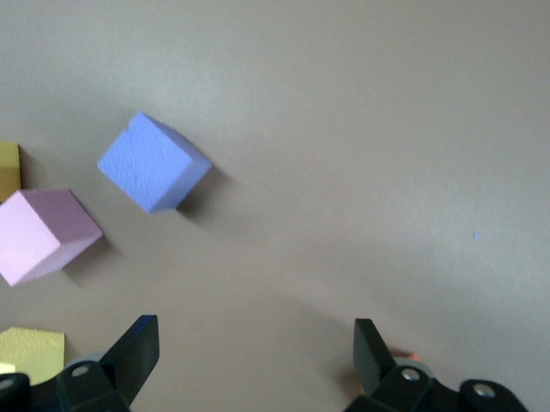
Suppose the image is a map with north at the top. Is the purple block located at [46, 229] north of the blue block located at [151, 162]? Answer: No.
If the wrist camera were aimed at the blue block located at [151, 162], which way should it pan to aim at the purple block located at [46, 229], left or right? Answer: Left.
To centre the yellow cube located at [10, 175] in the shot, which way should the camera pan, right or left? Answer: Left.
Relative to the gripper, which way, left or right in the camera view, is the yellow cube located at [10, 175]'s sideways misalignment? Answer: Left.
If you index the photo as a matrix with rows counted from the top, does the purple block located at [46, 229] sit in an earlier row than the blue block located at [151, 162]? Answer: No.
